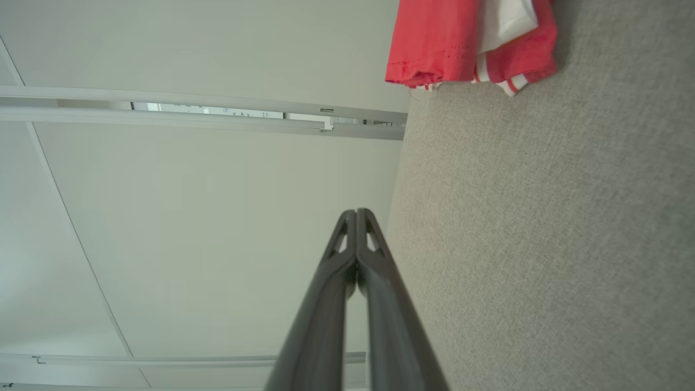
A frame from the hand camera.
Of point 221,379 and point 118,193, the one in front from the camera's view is point 118,193.
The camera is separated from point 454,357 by 9.4 inches.
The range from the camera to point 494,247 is 7.7 inches.
